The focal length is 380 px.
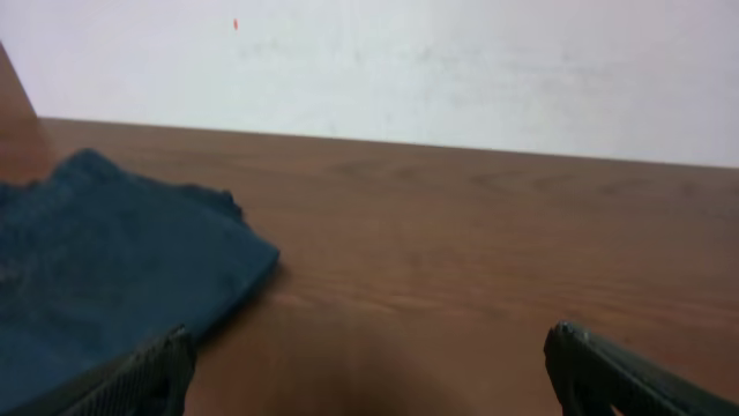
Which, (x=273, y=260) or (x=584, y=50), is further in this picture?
(x=584, y=50)

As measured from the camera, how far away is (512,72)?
0.559m

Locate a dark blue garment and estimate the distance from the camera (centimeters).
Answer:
(105, 266), 28.4 centimeters

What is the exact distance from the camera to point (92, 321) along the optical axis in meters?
0.229

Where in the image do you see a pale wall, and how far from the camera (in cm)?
[462,69], 55.9 cm

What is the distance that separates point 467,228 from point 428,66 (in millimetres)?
257

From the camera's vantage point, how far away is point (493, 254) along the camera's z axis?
42.3cm

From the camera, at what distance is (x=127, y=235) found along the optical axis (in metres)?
0.309

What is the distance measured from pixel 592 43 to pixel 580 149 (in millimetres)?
170

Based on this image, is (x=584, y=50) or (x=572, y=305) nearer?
(x=572, y=305)

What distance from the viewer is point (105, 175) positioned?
350 mm

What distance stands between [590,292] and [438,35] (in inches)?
15.30

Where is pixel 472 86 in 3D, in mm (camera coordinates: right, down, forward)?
(154, -188, 573)

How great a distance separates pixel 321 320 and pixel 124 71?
0.517m

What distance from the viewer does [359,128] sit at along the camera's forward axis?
2.020 ft

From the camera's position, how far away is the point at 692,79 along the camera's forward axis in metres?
0.560

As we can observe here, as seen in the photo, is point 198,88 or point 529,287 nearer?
point 529,287

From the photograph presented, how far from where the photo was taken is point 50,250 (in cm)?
29.8

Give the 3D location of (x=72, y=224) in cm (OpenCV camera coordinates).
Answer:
(-25.8, 1.4, 31.9)
